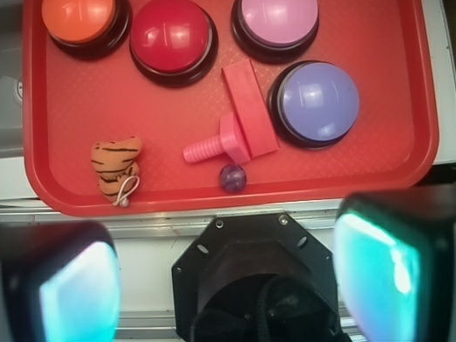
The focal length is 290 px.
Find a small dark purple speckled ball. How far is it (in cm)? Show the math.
Pixel: (232, 177)
Edge pixels: (233, 164), (233, 193)
Size in pixels = 193 - 164 = 29 px
True size ≈ 2.6 cm
Depth = focal length × true size / size in pixels = 290 × 2.6 / 29 = 26.0 cm
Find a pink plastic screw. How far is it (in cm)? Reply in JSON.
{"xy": [227, 143], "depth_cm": 24.4}
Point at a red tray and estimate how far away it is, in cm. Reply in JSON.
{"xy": [402, 53], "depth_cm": 29.5}
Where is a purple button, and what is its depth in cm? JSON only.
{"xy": [318, 103], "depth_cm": 25.4}
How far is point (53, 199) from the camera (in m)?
0.263
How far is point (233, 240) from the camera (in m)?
0.262
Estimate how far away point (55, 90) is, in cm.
28.2
